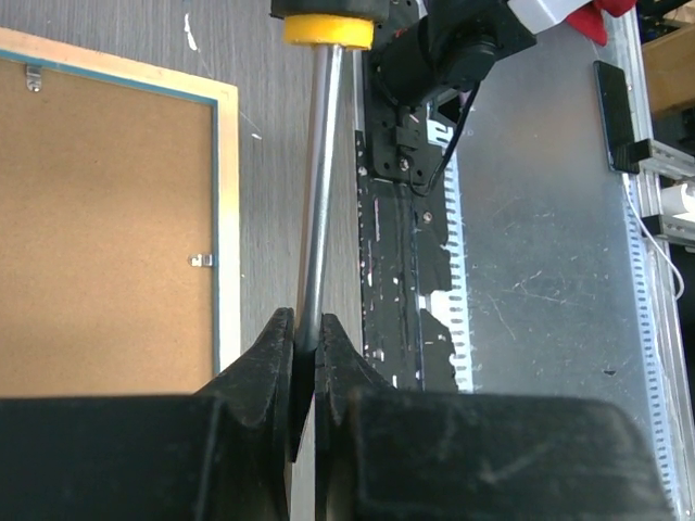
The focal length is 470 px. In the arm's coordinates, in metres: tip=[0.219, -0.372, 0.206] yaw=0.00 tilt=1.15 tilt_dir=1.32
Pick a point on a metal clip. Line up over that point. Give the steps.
Metal clip: pixel (33, 70)
Going straight down, the gripper lands at: (168, 342)
Gap right in the image ≈ -0.094 m
Gap up in the image ≈ 0.163 m
Image right, in the arm's axes = (cos(yaw), sin(yaw)) = (cos(0.00), sin(0.00)) = (1.000, 0.000)
Image up, in the arm's axes = (-sin(yaw), cos(yaw)) = (0.000, 1.000)
Move = gap right × image right + gap up × image up = -0.094 × (1.000, 0.000) + 0.163 × (0.000, 1.000) = (-0.094, 0.163) m
Goal = tip + move = (0.219, -0.372) + (-0.094, 0.163) = (0.125, -0.209) m
Length of the move = √((-0.094)² + 0.163²) = 0.188 m
Lined up before moving (within 0.02 m)? 0.188 ≥ 0.02, so no
